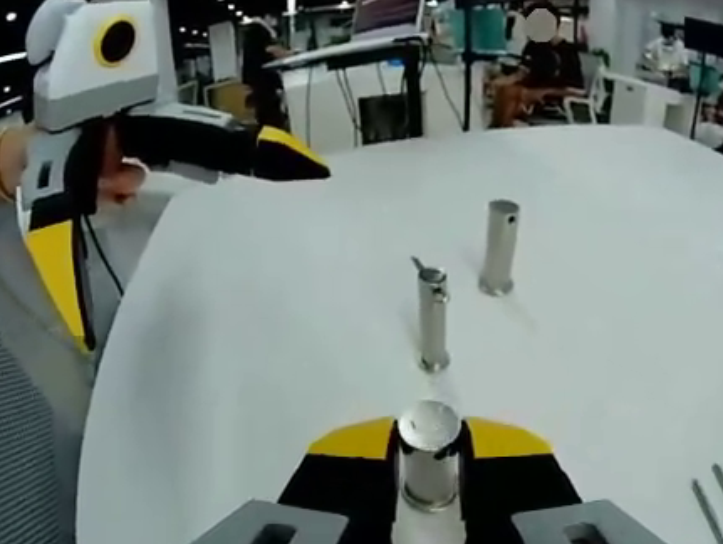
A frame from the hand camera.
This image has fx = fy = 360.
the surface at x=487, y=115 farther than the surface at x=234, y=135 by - 73.6 inches
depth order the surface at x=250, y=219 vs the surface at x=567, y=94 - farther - The surface at x=567, y=94
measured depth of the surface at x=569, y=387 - 6.5 inches
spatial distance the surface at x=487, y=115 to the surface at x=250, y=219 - 84.3 inches
